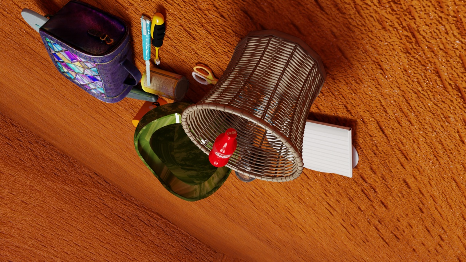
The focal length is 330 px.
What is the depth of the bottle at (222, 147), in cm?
54.3
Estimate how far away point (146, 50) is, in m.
0.76
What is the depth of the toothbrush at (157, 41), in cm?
74.6
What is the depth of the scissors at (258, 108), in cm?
80.0
